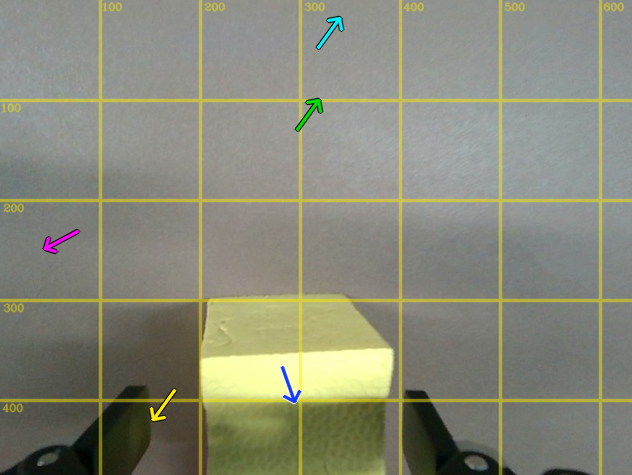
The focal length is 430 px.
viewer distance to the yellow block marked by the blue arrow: 125 millimeters
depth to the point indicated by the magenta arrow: 164 millimeters
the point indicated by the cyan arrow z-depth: 174 millimeters
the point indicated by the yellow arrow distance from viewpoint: 183 millimeters
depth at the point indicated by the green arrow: 177 millimeters
